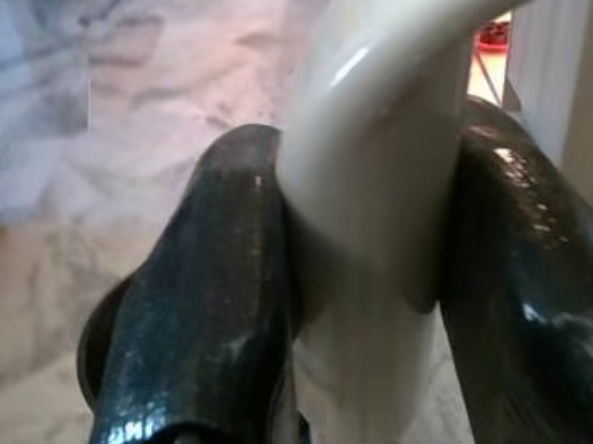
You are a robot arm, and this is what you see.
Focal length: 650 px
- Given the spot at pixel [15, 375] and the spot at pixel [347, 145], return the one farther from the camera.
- the spot at pixel [15, 375]
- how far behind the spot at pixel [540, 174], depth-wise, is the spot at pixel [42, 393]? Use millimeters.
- 952 mm
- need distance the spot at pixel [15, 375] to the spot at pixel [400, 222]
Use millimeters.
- 1108 mm
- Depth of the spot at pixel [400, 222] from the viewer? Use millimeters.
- 71 mm
